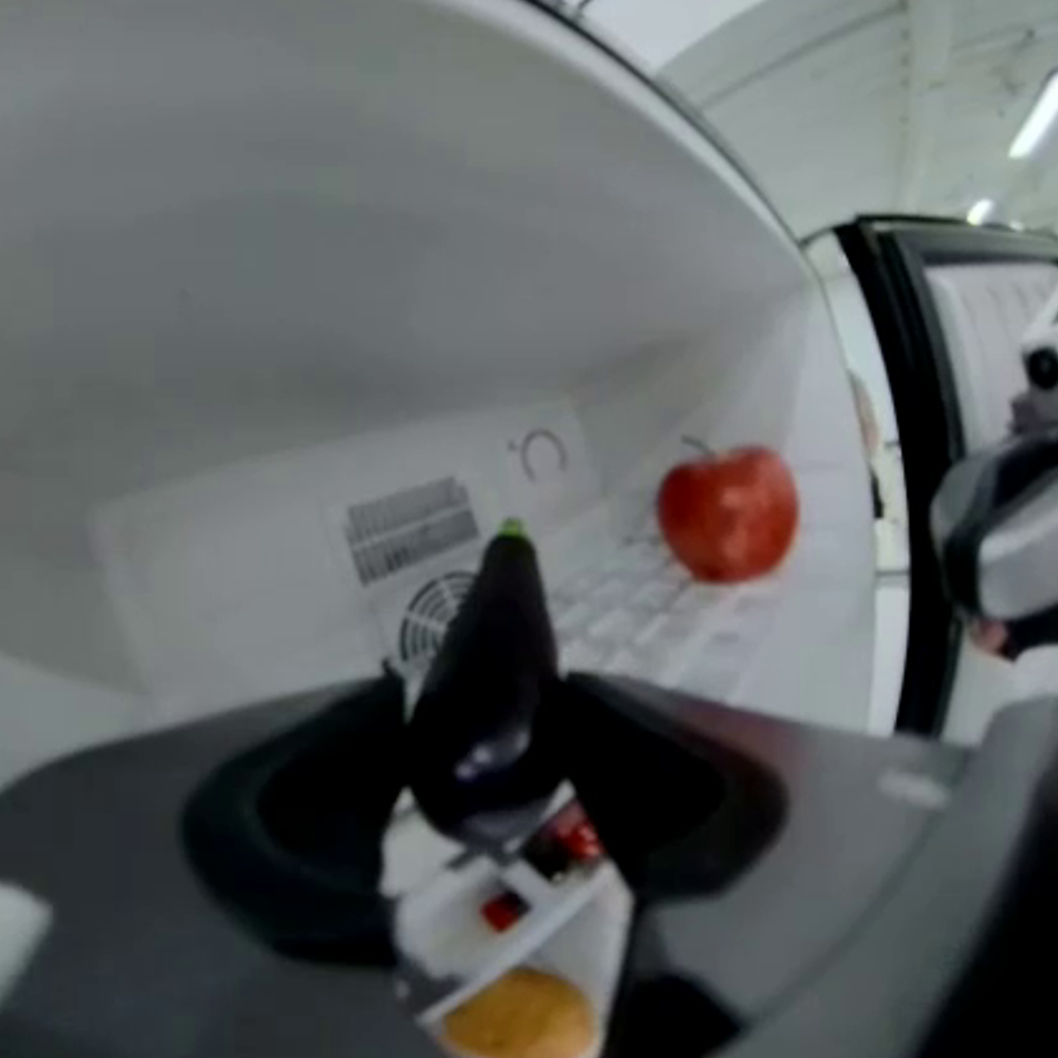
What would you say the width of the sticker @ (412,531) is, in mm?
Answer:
46 mm
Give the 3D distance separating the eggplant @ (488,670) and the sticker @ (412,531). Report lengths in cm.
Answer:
15.0 cm
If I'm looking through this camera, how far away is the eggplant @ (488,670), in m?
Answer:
0.094 m
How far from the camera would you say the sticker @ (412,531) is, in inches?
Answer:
9.3 in
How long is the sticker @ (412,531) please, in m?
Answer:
0.085 m
